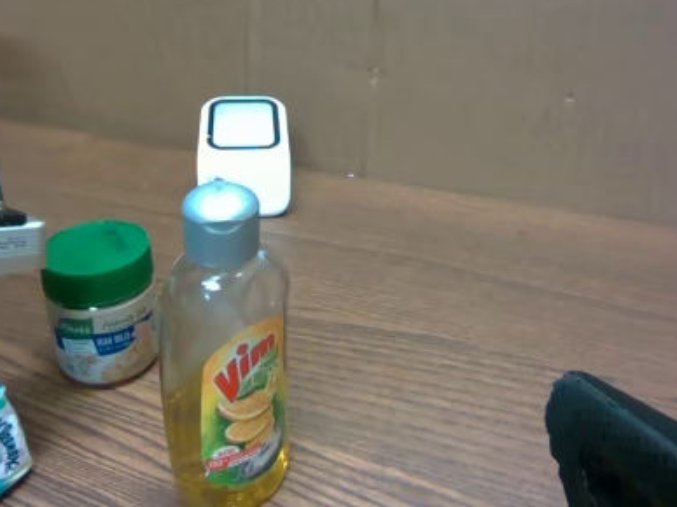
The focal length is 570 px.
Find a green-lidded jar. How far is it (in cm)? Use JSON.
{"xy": [98, 273], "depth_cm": 31.8}
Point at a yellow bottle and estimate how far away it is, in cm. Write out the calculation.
Location: (223, 306)
Edges: (161, 343), (286, 343)
Size in the image = 286 − 161 = 125 px
Real size ≈ 5.4 cm
Depth = focal length × real size / size in the image = 570 × 5.4 / 125 = 24.6 cm
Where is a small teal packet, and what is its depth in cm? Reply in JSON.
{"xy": [0, 465], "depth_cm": 27.5}
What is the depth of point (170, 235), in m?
0.529
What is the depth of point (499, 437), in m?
0.318
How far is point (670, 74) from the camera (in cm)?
49.8
